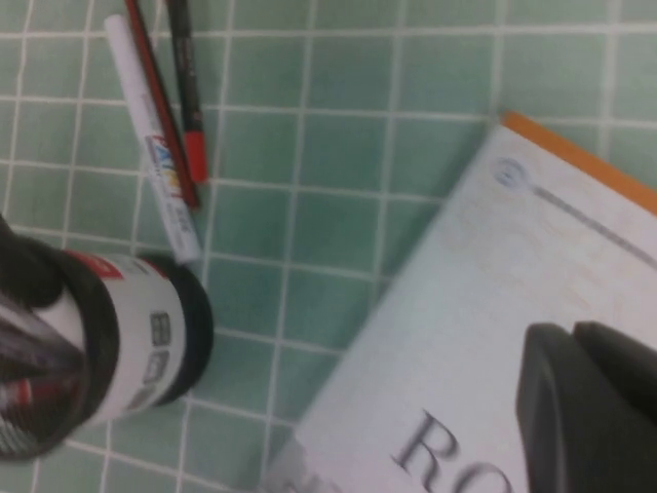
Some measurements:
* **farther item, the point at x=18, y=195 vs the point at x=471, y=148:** the point at x=18, y=195
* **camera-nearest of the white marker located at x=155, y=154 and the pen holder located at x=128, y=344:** the pen holder
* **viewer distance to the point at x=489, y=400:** 10.8 inches
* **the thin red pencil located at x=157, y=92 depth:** 14.1 inches
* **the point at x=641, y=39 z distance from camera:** 10.9 inches
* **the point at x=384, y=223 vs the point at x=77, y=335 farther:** the point at x=384, y=223
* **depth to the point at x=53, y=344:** 10.1 inches
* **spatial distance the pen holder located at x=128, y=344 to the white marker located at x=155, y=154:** 5.0 inches
